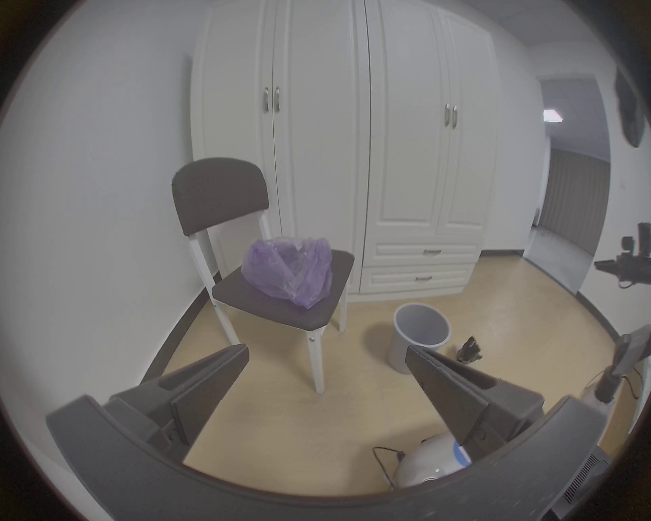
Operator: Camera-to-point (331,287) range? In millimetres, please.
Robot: I'd say 477 mm.
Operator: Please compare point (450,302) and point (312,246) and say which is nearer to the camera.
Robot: Point (312,246).
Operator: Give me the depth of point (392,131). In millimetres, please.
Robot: Its depth is about 615 mm.
